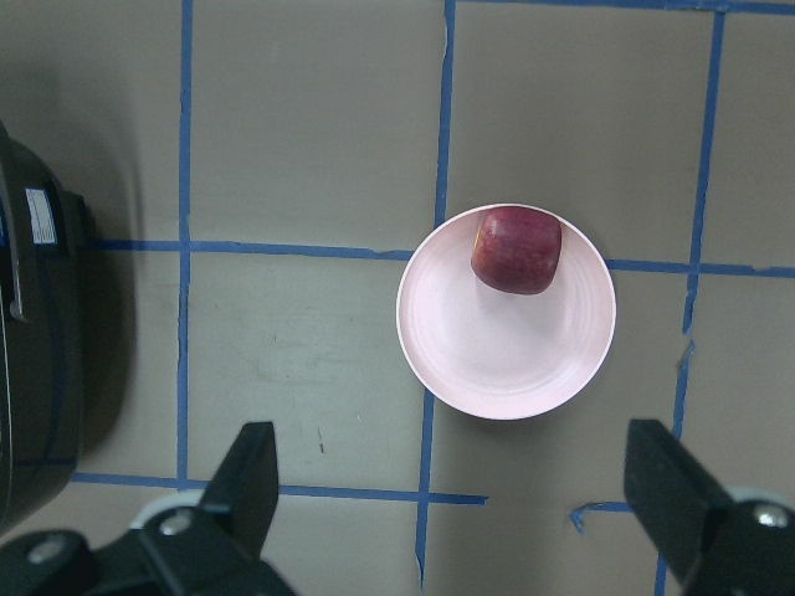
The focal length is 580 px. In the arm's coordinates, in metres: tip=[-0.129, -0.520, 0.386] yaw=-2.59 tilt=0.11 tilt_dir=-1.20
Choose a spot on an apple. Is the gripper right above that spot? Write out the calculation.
Apple: pixel (517, 242)
Going straight down, the gripper lands at: (422, 298)
Gap right in the picture ≈ 0.076 m
Gap up in the picture ≈ 0.051 m
Picture right, in the arm's axes = (cos(yaw), sin(yaw)) = (cos(-2.59), sin(-2.59)) = (-0.852, -0.524)
Picture up, in the arm's axes = (-sin(yaw), cos(yaw)) = (0.524, -0.852)
Move = gap right × picture right + gap up × picture up = 0.076 × (-0.852, -0.524) + 0.051 × (0.524, -0.852) = (-0.038, -0.083) m
Target = tip + move = (-0.129, -0.520) + (-0.038, -0.083) = (-0.167, -0.603) m
Distance to move = √((-0.038)² + (-0.083)²) = 0.091 m
Lined up (within 0.02 m)? 0.091 ≥ 0.02, so no
